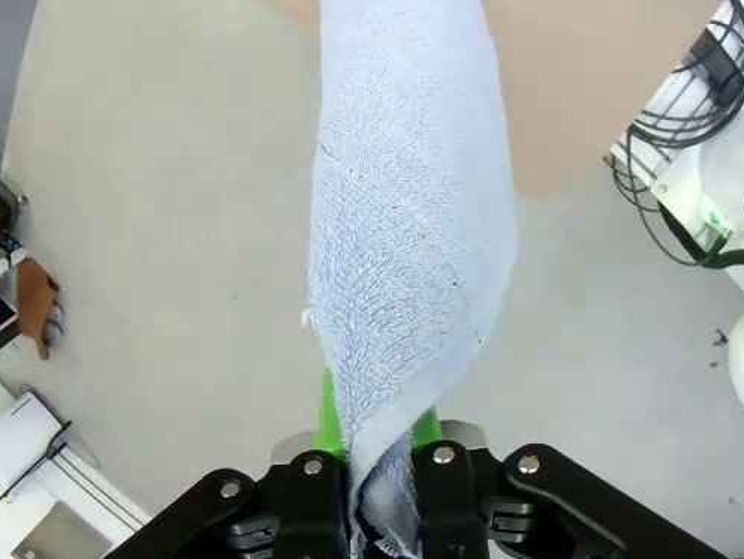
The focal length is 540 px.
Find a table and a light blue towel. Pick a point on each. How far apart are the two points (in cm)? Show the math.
Table: at (621, 15), depth ≈ 42.2 cm
Light blue towel: at (404, 212), depth ≈ 13.7 cm
Gap across the image ≈ 33.4 cm
Depth gap = 42.2 − 13.7 = 28.5 cm
Total distance = √(gap across the image² + depth gap²) = √(33.4² + 28.5²) = 43.9 cm
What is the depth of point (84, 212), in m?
2.103
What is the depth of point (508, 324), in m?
1.509
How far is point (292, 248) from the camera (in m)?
1.756
